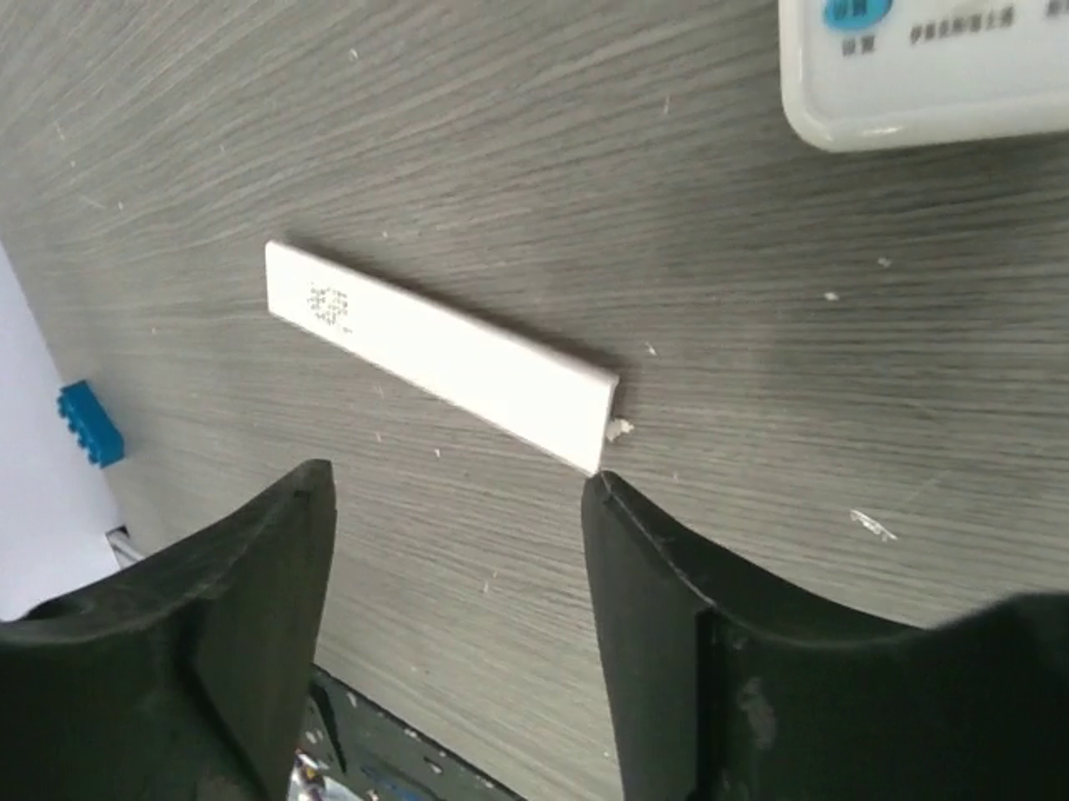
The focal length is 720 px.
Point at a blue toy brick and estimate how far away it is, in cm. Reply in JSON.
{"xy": [81, 409], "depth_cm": 55.9}
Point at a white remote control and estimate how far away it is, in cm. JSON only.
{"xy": [907, 70], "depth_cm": 10.1}
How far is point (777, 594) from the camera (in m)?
0.083
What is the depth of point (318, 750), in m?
0.490
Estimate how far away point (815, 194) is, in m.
0.137
